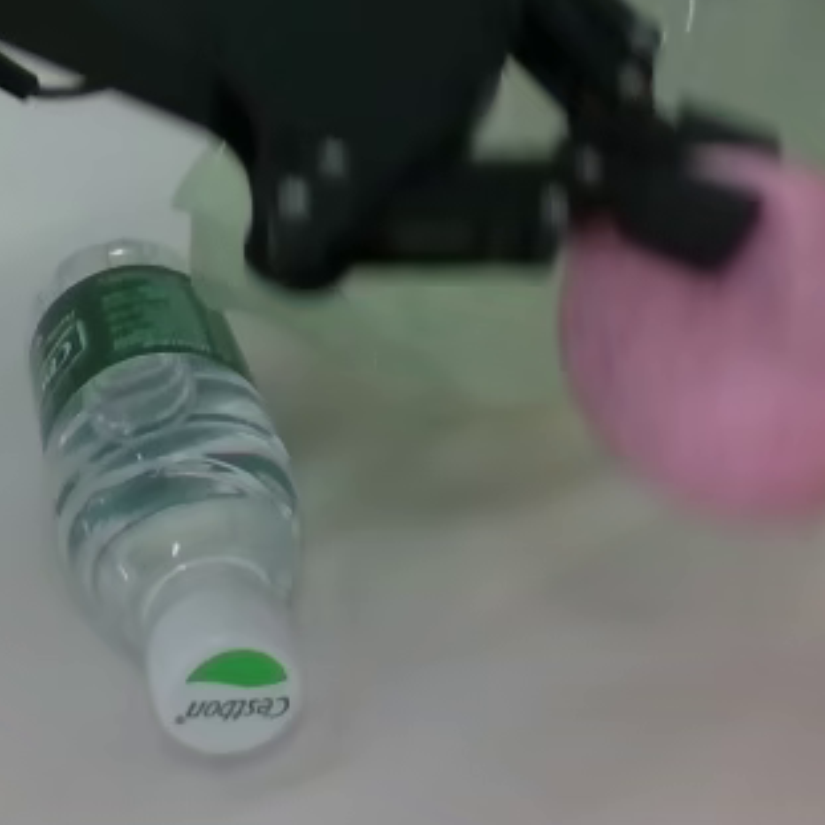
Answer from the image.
Q: Estimate the bottle near (168, 462)'s real width, not how big it looks in the image. No need to be exact.
A: Approx. 6 cm.
Q: From this vantage point, how far off is the bottle near (168, 462)? No need to be exact.
A: Approx. 37 cm.
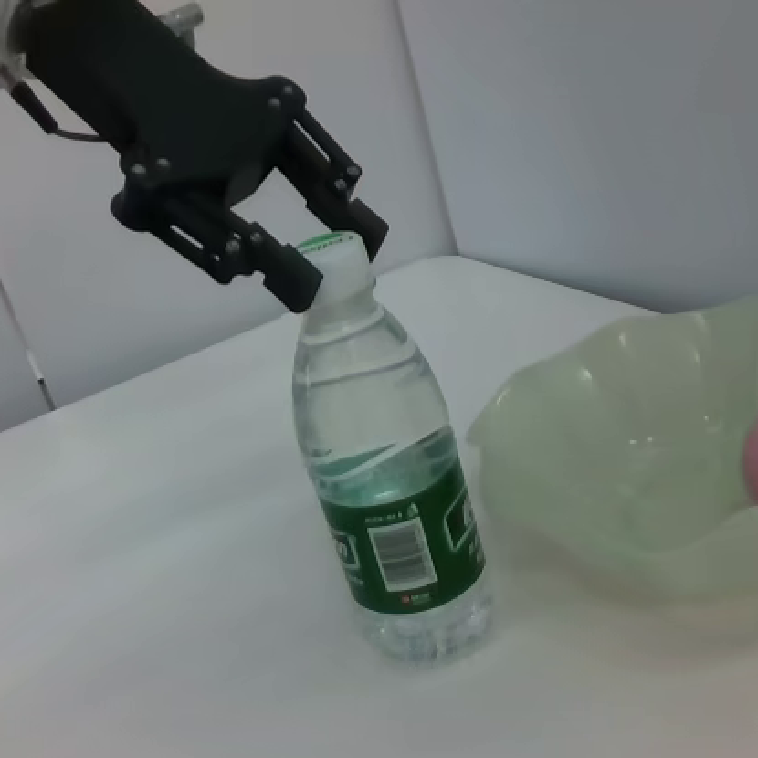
Q: From this vantage point, how far off is the fruit plate near (609, 442)? No need to be exact.
A: Approx. 55 cm.
